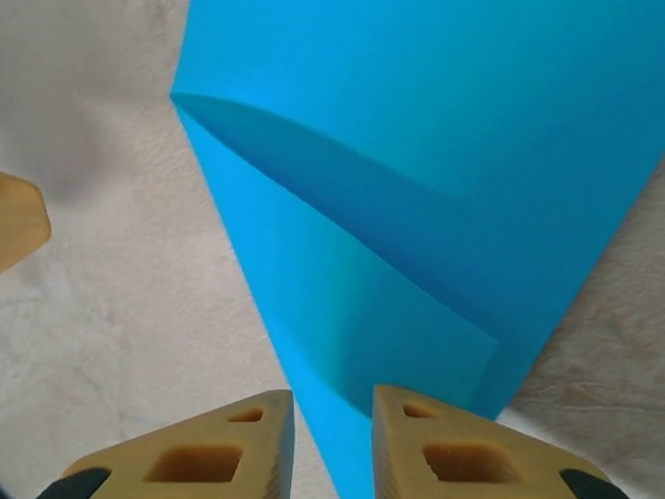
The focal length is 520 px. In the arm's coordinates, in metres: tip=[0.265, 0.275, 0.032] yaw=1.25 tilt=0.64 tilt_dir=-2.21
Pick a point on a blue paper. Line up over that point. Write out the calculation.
Blue paper: pixel (431, 107)
Going straight down, the gripper lands at: (385, 367)
Error right in the picture ~ 0.008 m
Error up in the picture ~ 0.053 m
Picture right, in the arm's axes = (cos(yaw), sin(yaw)) = (cos(1.25), sin(1.25)) = (0.315, 0.949)
Picture up, in the arm's axes = (-sin(yaw), cos(yaw)) = (-0.949, 0.315)
Move = error right * picture right + error up * picture up = 0.008 * (0.315, 0.949) + 0.053 * (-0.949, 0.315) = (-0.048, 0.024) m
New position = tip + move = (0.265, 0.275) + (-0.048, 0.024) = (0.217, 0.299) m
Distance to move = sqrt((-0.048)**2 + 0.024**2) = 0.054 m
Lined up before moving (within 0.02 m)? 0.054 >= 0.02, so no
